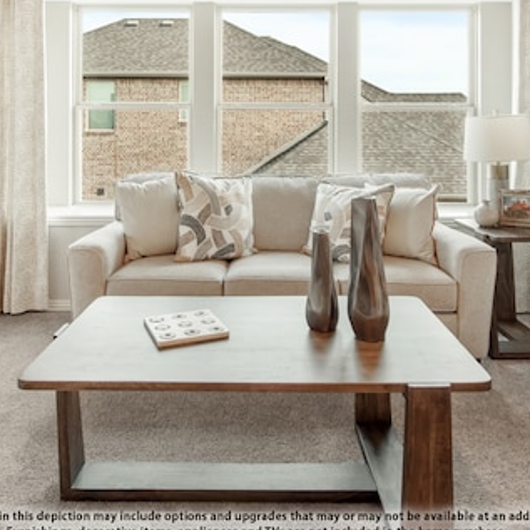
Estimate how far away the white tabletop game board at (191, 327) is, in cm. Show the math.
Edges: (148, 335), (224, 323)
Real size ≈ 23.5 cm
Apparent size = √((224 − 148)² + (335 − 323)²) = 77 px
Focal length ≈ 550 px
Distance = focal length × real size ÷ apparent size = 550 × 23.5 ÷ 77 = 167.9 cm
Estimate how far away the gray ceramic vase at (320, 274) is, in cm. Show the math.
Edges: (322, 228), (322, 334)
Real size ≈ 32.3 cm
Apparent size = 334 − 228 = 106 px
Distance = focal length × real size ÷ apparent size = 550 × 32.3 ÷ 106 = 167.6 cm
